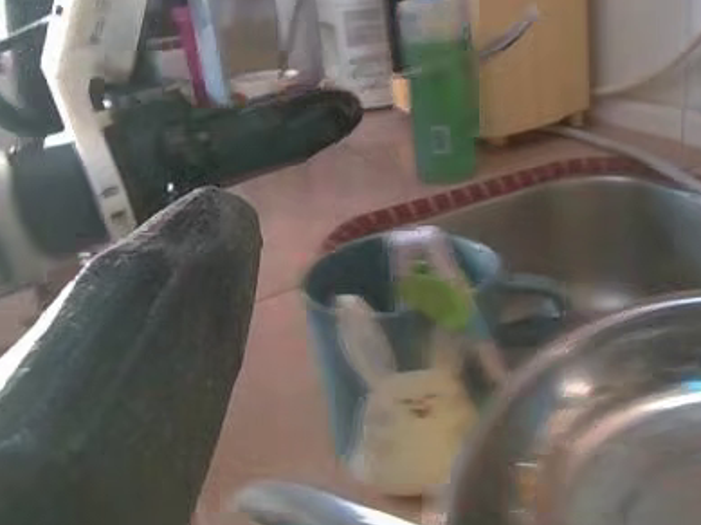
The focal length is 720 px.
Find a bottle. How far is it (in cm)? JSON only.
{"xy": [433, 24], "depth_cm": 65.7}
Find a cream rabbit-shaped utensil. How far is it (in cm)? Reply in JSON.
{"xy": [420, 415], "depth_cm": 28.3}
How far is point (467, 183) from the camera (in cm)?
69.5
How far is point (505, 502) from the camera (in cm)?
21.9
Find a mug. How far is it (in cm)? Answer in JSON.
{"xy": [355, 267], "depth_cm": 33.4}
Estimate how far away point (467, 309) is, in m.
0.257
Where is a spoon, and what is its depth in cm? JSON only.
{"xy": [280, 509], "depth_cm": 20.6}
